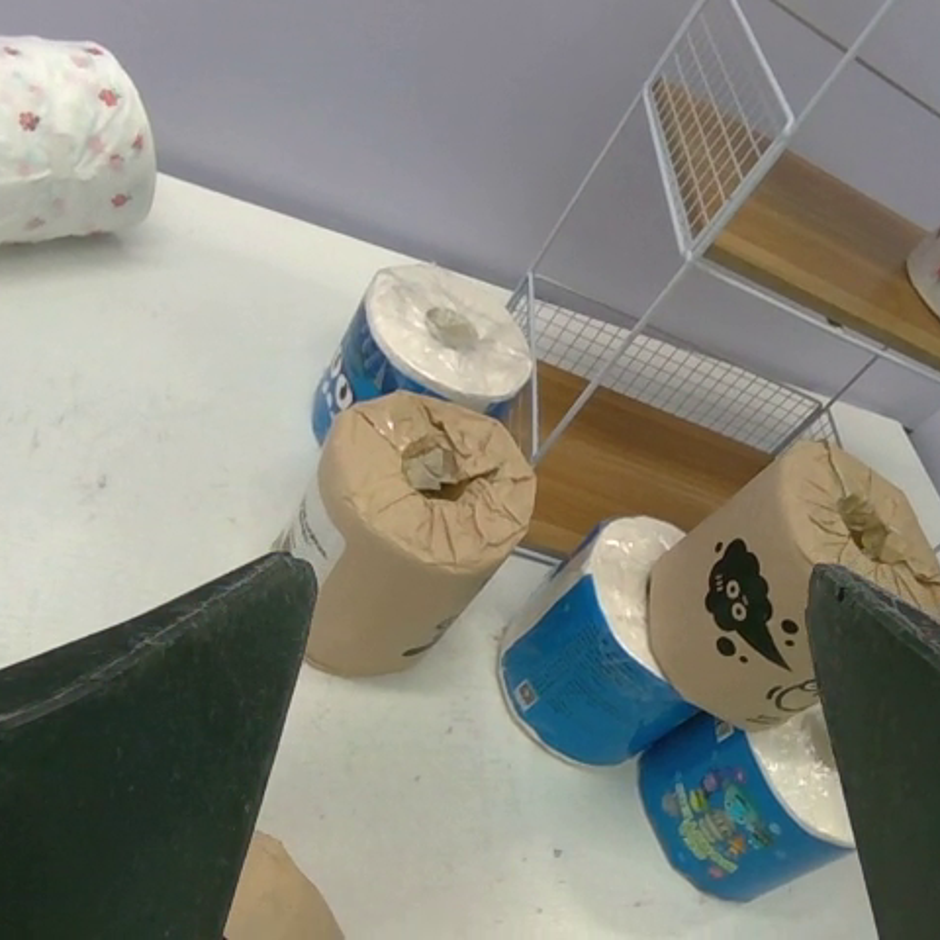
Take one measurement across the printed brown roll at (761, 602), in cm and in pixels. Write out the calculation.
Real size ≈ 14.4 cm
Opposite edges: (663, 669), (908, 504)
Apparent size = √((908 - 663)² + (669 - 504)²) = 295 px
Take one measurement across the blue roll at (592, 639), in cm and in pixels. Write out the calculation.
Real size ≈ 13.1 cm
Opposite edges: (585, 540), (603, 765)
Apparent size = √((603 - 585)² + (765 - 540)²) = 226 px
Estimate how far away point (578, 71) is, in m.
0.62
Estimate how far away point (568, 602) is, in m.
0.45
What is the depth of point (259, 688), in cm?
12.6
